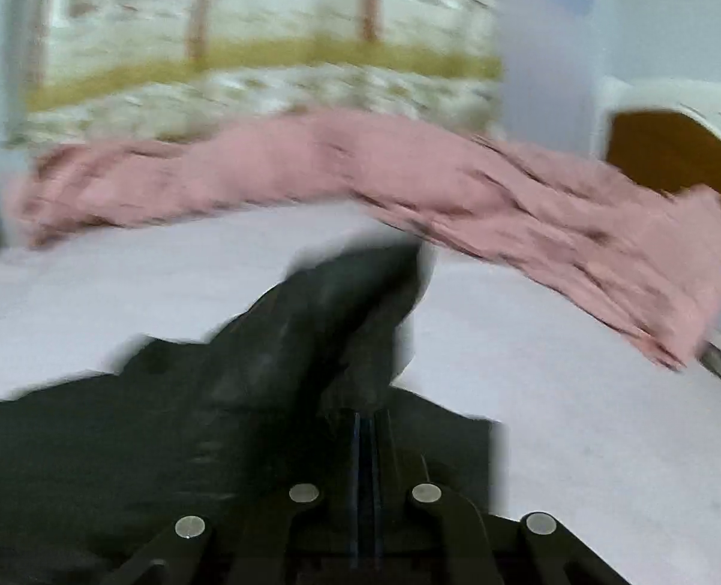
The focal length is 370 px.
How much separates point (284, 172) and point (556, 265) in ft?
1.95

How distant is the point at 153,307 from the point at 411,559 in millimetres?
509

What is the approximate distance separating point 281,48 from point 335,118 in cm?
27.4

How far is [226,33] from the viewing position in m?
0.79

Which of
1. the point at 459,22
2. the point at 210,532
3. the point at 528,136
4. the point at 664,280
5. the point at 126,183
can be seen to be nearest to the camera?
the point at 210,532

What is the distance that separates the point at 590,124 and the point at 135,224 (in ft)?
4.90

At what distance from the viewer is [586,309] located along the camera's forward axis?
0.49 m

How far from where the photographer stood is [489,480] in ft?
0.83

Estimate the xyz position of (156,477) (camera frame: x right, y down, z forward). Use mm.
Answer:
(-164, 143, 234)

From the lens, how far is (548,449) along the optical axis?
289 mm

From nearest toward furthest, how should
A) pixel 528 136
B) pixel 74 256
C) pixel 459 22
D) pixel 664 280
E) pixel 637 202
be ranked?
pixel 664 280, pixel 637 202, pixel 74 256, pixel 459 22, pixel 528 136

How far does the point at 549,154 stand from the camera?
2.328 feet

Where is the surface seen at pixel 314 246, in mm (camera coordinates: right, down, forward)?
(-81, -82, 642)

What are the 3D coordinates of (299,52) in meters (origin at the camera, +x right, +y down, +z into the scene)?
(-0.162, -0.646, 0.826)

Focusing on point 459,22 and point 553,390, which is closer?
point 553,390

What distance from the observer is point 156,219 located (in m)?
0.74

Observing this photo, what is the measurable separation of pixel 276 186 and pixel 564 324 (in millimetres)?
643

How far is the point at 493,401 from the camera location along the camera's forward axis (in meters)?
0.34

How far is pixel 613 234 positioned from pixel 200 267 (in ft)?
2.30

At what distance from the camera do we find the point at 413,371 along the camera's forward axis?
38.2 centimetres

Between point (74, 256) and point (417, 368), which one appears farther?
point (74, 256)

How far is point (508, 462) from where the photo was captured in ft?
0.92

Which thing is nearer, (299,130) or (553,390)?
(553,390)
